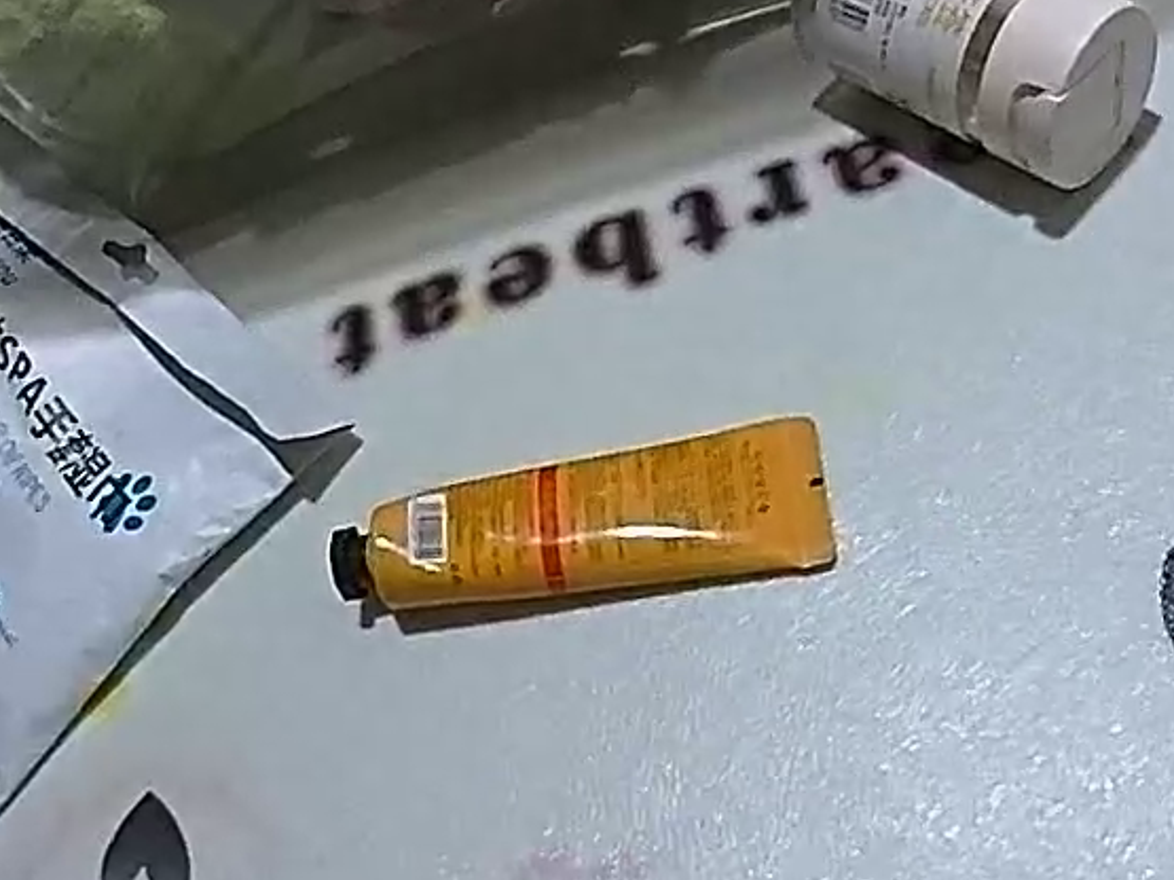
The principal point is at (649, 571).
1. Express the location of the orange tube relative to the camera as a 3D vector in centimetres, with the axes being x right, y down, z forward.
[1.4, -2.2, 28.2]
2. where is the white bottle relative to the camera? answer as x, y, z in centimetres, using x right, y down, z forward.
[7.7, -12.3, 26.5]
